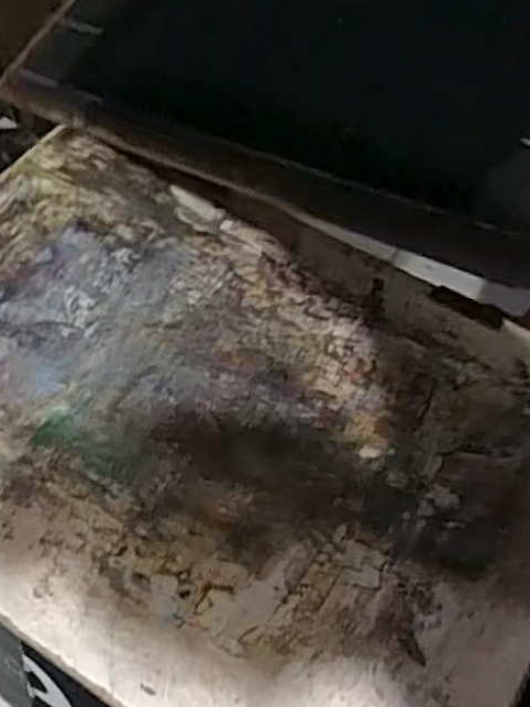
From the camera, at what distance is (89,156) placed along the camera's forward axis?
36.47 inches

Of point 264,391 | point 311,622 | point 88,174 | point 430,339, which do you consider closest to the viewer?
point 311,622

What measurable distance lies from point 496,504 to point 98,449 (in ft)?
1.32

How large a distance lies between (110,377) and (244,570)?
25.9 centimetres

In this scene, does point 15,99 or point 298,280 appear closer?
point 298,280

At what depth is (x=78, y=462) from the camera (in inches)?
25.63

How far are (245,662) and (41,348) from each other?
0.40 meters

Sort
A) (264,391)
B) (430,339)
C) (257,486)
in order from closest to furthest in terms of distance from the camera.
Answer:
(257,486), (264,391), (430,339)

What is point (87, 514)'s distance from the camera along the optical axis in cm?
61.9

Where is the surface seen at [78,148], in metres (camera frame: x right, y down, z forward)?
(-0.253, -0.258, 0.932)

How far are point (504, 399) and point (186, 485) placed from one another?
0.36 metres

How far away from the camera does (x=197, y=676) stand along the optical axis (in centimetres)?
54.0

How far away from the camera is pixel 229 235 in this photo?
2.887ft

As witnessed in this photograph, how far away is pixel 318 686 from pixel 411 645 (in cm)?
9.5

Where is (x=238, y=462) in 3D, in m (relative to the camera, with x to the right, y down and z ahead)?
(-0.030, 0.115, 0.685)

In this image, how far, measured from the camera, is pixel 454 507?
0.69m

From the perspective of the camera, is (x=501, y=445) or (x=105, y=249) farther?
(x=105, y=249)

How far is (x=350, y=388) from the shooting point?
76.0 cm

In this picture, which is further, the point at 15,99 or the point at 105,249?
the point at 15,99

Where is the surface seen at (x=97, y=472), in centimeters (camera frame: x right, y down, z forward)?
(-17.0, 12.1, 64.8)

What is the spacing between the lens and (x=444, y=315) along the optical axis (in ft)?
2.75

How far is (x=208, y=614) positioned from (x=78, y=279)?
42.5 cm

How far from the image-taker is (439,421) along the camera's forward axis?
0.75 metres
